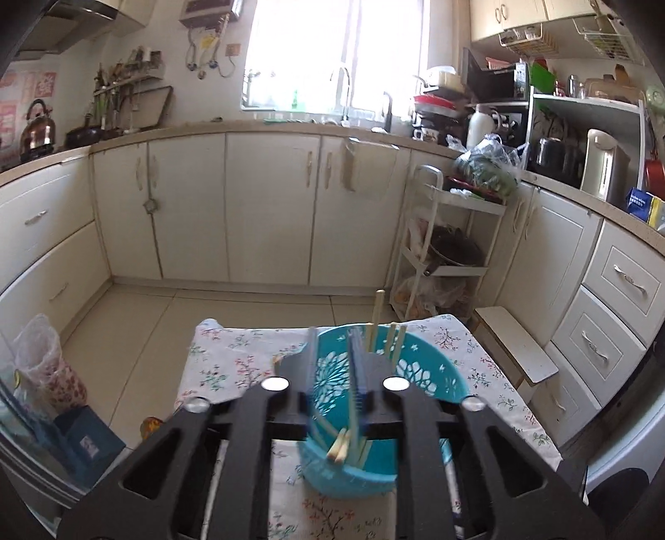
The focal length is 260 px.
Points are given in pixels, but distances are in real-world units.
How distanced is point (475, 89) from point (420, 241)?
101.9 cm

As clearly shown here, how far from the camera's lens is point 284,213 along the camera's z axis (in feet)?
3.30

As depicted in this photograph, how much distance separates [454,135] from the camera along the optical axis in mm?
1101

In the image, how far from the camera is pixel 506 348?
63.1cm

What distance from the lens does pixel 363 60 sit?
117.8cm

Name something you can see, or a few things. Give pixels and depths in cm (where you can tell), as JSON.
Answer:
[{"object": "white rolling rack", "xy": [454, 271], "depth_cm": 91.1}, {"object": "plastic bag", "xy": [42, 366]}, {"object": "holder", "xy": [424, 382]}, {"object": "low white stool", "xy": [515, 345], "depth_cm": 63.9}]

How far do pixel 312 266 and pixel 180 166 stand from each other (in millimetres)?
728

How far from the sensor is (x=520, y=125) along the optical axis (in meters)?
0.81

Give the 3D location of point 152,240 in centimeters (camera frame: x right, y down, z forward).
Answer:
(-82.1, -13.7, 96.5)

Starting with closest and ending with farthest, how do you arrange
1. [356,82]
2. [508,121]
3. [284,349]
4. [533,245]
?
1. [284,349]
2. [533,245]
3. [508,121]
4. [356,82]

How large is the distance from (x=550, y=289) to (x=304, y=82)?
5.178 feet

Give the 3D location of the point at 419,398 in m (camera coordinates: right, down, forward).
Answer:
(0.028, 0.041, 0.071)

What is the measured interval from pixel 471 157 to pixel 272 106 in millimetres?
1115

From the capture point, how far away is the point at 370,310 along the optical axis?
3.936 feet

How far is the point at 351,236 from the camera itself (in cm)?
108.8

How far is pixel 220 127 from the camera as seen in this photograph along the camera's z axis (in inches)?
31.50

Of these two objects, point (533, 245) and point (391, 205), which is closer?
point (533, 245)

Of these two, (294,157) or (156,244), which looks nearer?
(294,157)
